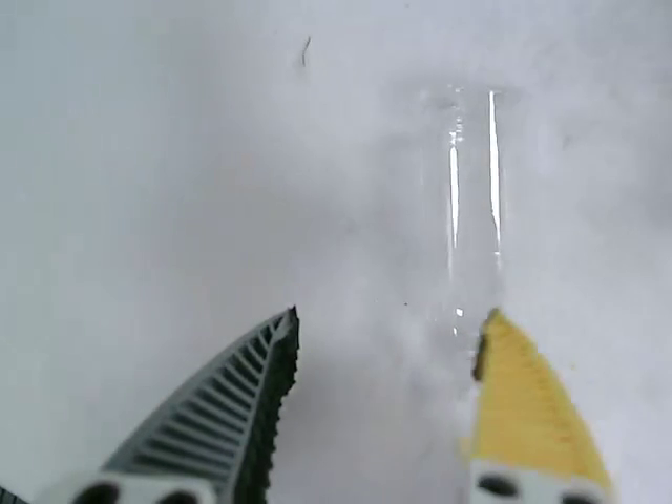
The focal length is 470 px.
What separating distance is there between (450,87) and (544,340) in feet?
0.36

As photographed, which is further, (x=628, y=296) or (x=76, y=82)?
(x=76, y=82)

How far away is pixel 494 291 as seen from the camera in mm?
190

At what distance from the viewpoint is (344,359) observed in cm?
20.8

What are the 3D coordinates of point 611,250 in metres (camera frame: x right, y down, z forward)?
(0.103, -0.001, 0.179)

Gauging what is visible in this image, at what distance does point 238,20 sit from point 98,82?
0.09 m

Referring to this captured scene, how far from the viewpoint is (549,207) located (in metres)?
0.19

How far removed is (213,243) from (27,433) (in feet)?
0.49

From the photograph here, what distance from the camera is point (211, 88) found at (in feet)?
0.80

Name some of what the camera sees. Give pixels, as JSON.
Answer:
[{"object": "clear bottle", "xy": [473, 198]}]

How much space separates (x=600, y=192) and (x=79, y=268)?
25.6 centimetres

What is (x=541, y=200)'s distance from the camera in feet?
0.61

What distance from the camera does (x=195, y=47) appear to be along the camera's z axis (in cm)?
24.7

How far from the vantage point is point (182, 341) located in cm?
23.5

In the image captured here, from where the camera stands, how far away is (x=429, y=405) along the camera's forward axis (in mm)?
195

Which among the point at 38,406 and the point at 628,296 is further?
the point at 38,406

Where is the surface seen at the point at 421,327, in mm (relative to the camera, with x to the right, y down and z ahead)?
(35, 31, 199)
